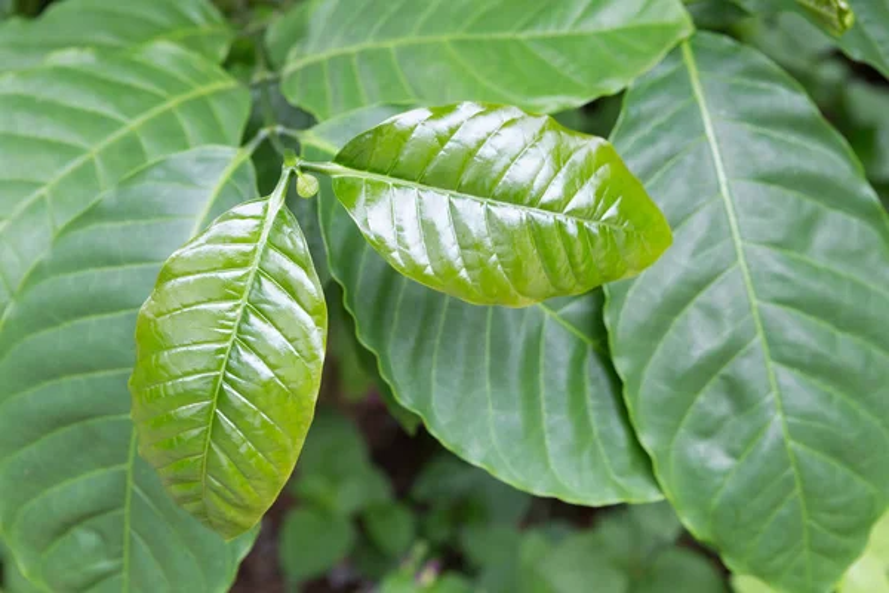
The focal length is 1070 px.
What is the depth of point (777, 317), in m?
0.333
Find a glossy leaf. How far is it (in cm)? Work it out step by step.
Position in the image: (495, 369)
Opposite edges: (311, 135), (658, 497)
Span in pixels = √((658 - 311)² + (497 - 135)²) = 501 px
Real span ≈ 15.7 cm
Distance = focal length · real span / span in pixels = 1070 · 15.7 / 501 = 33.5 cm
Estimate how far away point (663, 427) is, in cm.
33.1
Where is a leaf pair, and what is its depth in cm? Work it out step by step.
Position in the image: (424, 227)
Opposite edges: (135, 418), (606, 143)
Span in pixels = √((606 - 135)² + (418 - 143)²) = 545 px
Real span ≈ 14.3 cm
Distance = focal length · real span / span in pixels = 1070 · 14.3 / 545 = 28.1 cm
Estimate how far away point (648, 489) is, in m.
0.334
